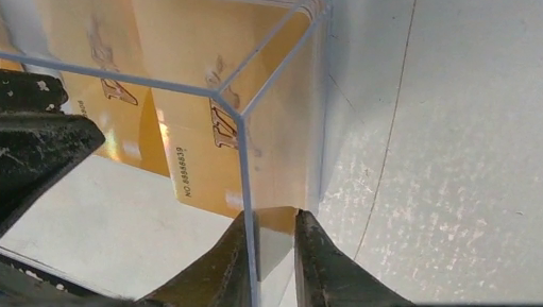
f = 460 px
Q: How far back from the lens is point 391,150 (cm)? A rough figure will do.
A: 15
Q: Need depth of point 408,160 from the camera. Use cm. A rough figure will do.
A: 15
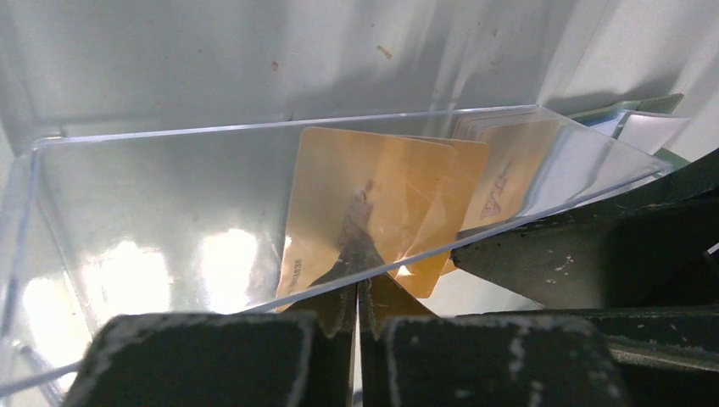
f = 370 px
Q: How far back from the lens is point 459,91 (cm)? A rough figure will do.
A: 14
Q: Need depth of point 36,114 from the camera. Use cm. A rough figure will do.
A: 8
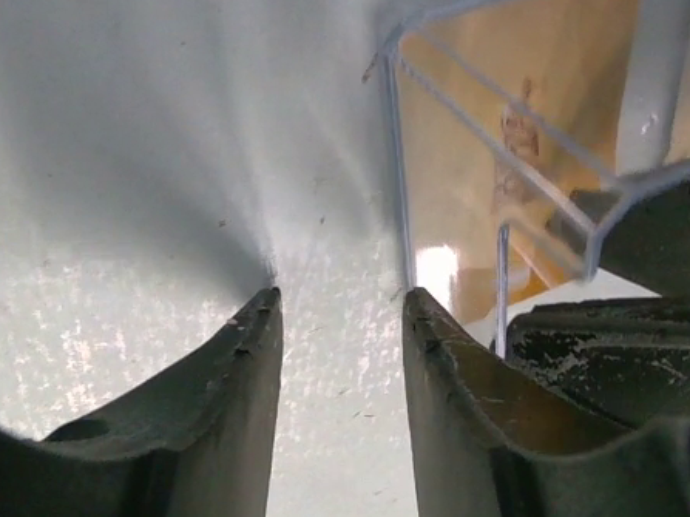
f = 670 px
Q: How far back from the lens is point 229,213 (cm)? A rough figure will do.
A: 13
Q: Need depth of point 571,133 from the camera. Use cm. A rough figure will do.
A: 15
